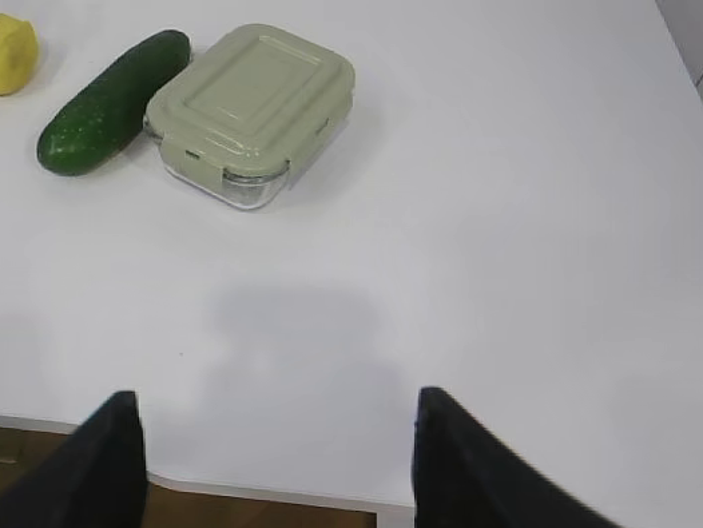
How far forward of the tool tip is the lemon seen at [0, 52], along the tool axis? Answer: 0.402 m
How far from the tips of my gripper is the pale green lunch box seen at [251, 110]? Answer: 0.334 m
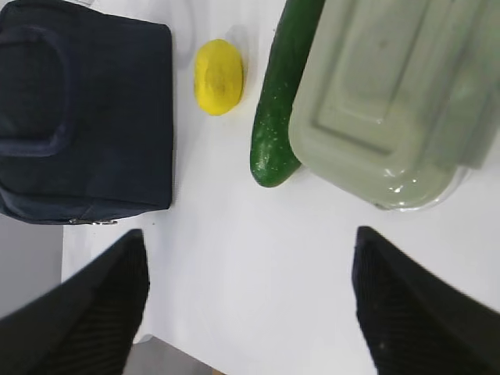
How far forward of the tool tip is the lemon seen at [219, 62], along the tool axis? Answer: 0.249 m
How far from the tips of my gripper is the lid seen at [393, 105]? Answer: 0.101 m
